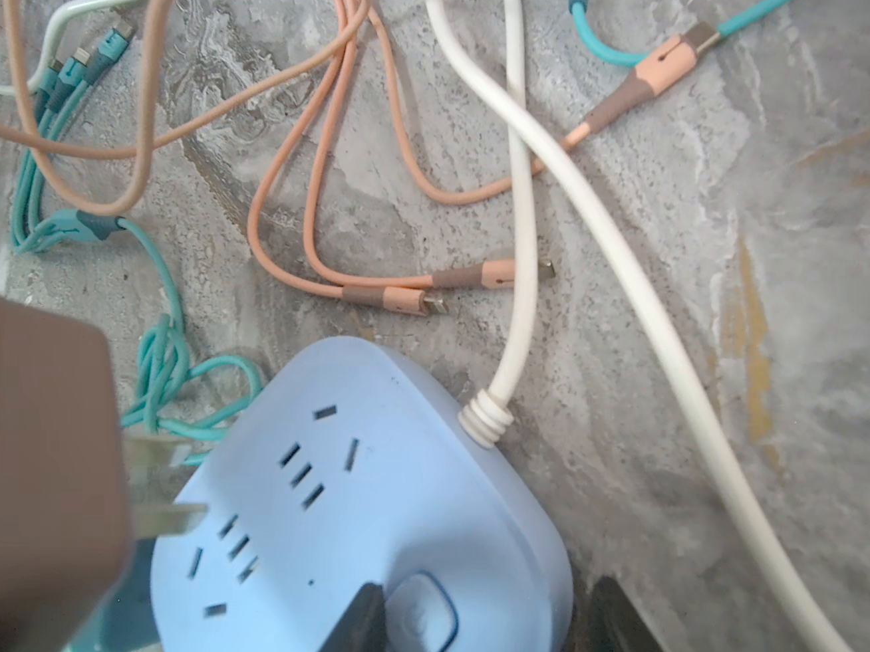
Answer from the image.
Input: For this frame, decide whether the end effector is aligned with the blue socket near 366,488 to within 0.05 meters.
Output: Yes.
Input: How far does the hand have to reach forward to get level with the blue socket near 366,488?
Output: 0.019 meters.
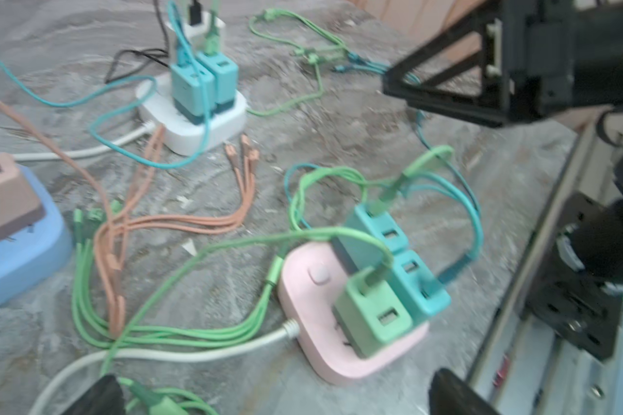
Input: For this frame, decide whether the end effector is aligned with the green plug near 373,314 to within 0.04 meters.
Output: No.
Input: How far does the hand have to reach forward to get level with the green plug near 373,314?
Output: 0.081 meters.
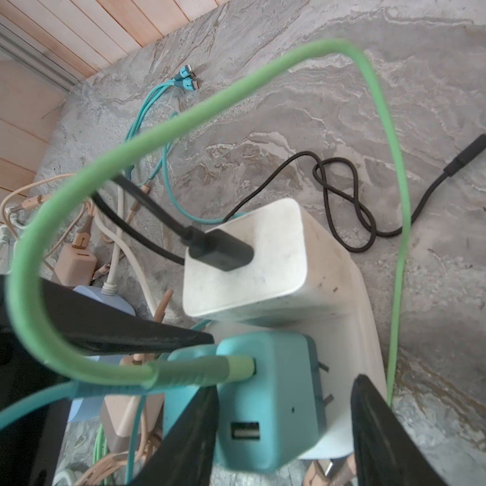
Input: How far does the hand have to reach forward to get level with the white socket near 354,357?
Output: 0.022 meters.
